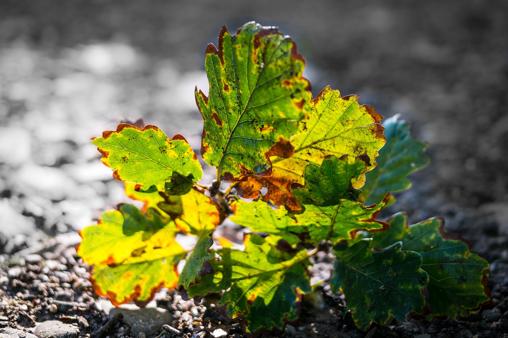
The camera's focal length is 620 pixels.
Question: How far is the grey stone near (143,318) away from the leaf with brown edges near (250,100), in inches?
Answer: 4.8in

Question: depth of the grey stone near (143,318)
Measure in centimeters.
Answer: 29.9cm

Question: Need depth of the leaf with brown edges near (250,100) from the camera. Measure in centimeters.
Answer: 25.8cm

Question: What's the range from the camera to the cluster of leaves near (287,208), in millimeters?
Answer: 272mm

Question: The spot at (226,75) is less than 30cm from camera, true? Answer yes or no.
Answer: Yes

